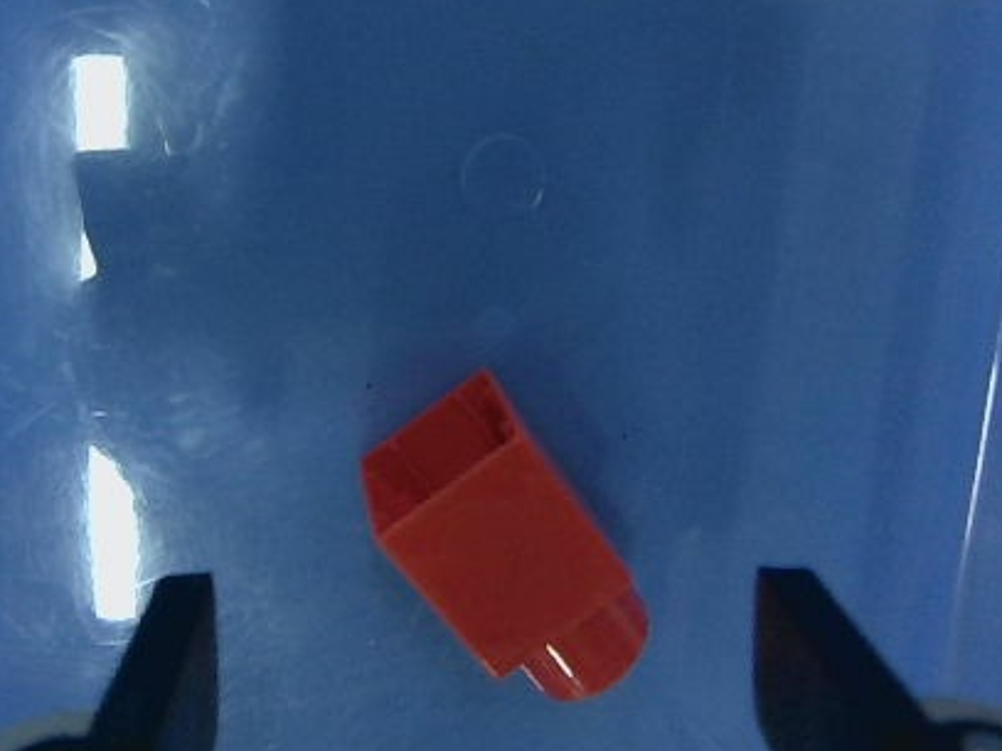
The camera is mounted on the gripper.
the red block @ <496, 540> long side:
59 mm
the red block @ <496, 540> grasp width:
32 mm
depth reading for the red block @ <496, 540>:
197 mm
